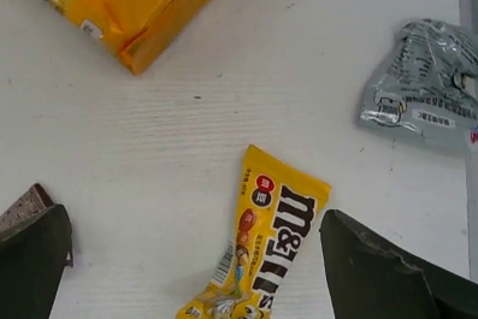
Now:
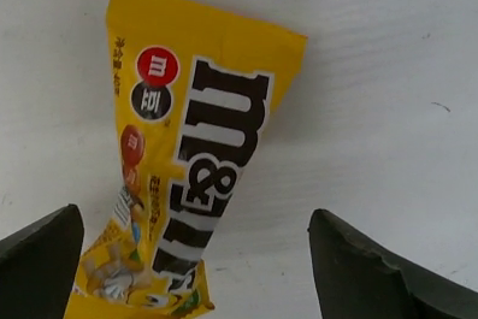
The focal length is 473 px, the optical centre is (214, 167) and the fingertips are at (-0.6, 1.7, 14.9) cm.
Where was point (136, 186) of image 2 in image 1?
[246, 242]
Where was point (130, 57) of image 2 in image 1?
[253, 177]
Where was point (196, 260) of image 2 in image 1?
[278, 285]
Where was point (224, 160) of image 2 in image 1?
[295, 232]
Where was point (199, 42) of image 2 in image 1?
[284, 178]
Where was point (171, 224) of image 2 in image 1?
[265, 264]
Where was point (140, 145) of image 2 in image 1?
[253, 219]
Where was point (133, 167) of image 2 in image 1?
[245, 232]
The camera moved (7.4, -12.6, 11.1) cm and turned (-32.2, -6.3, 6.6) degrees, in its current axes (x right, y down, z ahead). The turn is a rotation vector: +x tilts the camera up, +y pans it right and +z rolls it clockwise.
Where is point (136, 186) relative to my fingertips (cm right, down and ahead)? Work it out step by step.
Same point in image 1: (246, 242)
Lens distortion: small
Corrected for the turn = (246, 242) rotated by (32.2, 6.3, -6.6) degrees = (297, -44)
Shift in y = -44 - 186 = -230 px
Pixels from centre = -44 - 167 = -211 px
Depth = (focal length × move down - pixels from centre × move ahead) / shift = (473 × (-12.6) - (-211) × 11.1) / (-230) = (-5959.8 - (-2342.1)) / (-230) = -3617.7 / (-230) = 15.7 cm
Right of the camera = (x - centre x) × depth / focal length = (136 - 214) × 15.7 / 473 = -2.6 cm
Down from the camera = (y - centre y) × depth / focal length = (186 - 167) × 15.7 / 473 = 0.6 cm
From the fingertips = (right, down, depth) - fingertips = (-2.6, 0.6, 15.7) - (-0.6, 1.7, 14.9) = (-2.0, -1.1, 0.8) cm
Would closing now pinch that exact spot? maybe
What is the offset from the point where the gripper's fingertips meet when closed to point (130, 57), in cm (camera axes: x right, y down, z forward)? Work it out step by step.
Same point in image 1: (253, 177)
Lens distortion: small
Corrected for the turn = (253, 177) rotated by (32.2, 6.3, -6.6) degrees = (302, -129)
Shift in y = -129 - 57 = -186 px
Pixels from centre = -129 - 167 = -296 px
Depth = (focal length × move down - pixels from centre × move ahead) / shift = (473 × (-12.6) - (-296) × 11.1) / (-186) = (-5959.8 - (-3285.6)) / (-186) = -2674.2 / (-186) = 14.4 cm
Right of the camera = (x - centre x) × depth / focal length = (130 - 214) × 14.4 / 473 = -2.6 cm
Down from the camera = (y - centre y) × depth / focal length = (57 - 167) × 14.4 / 473 = -3.3 cm
From the fingertips = (right, down, depth) - fingertips = (-2.6, -3.3, 14.4) - (-0.6, 1.7, 14.9) = (-2.0, -5.0, -0.5) cm
Would closing now pinch that exact spot? no
